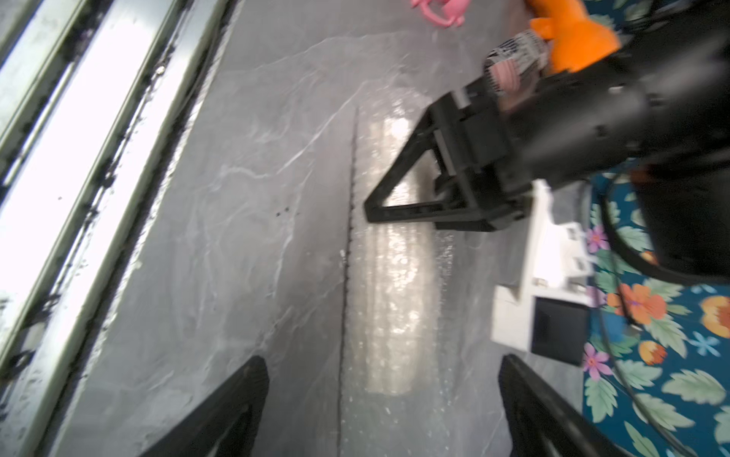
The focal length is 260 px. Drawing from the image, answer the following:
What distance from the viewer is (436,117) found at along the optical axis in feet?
0.480

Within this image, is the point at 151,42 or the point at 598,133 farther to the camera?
the point at 151,42

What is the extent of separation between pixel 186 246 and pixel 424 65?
289mm

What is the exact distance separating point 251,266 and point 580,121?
0.209 m

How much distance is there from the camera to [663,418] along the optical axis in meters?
0.425

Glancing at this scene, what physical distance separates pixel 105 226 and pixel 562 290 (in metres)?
0.249

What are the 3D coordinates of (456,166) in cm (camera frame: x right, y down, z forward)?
(4.4, -2.8, 13.7)

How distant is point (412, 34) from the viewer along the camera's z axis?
28.9 cm

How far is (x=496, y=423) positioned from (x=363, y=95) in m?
0.403

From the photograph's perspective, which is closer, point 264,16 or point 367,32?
point 264,16

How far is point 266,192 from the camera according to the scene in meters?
0.187

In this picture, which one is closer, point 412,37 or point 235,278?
point 235,278

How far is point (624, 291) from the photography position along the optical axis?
513 mm

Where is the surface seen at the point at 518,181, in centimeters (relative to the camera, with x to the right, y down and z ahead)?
(7.5, -2.0, 13.4)

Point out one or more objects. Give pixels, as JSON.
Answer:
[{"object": "pale long bulge", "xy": [395, 284]}]

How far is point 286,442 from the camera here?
184 millimetres

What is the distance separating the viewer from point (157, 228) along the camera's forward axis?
5.94 inches

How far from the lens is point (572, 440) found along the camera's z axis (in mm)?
60
